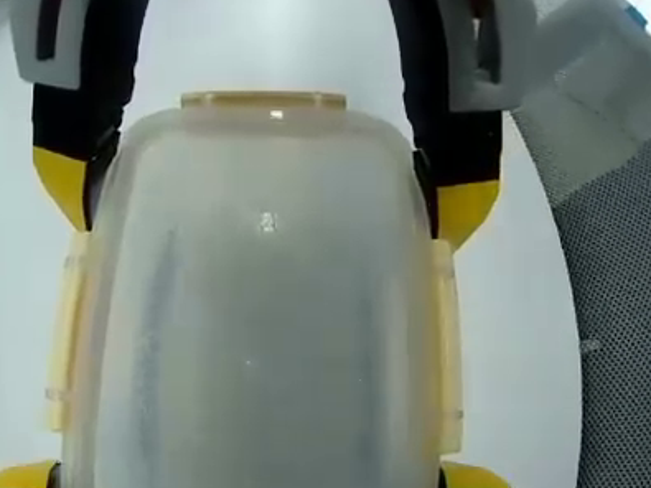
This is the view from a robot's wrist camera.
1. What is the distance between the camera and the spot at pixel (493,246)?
195 mm
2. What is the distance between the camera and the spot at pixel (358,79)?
242 mm
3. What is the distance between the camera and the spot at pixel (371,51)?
264 mm
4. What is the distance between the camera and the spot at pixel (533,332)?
175 mm
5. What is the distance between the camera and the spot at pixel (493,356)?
165 mm
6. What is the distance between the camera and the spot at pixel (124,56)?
76 mm
